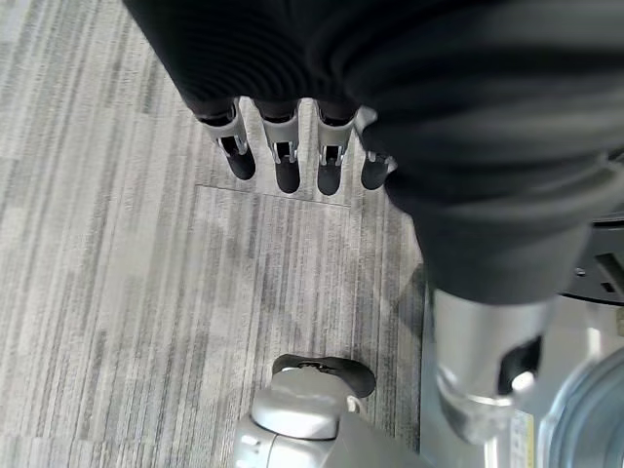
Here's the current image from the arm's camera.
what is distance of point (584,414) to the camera 0.299m.
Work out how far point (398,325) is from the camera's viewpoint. 0.591m.
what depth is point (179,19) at 0.065m.
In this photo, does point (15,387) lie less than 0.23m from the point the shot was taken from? No.
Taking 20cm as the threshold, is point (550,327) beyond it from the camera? Yes.
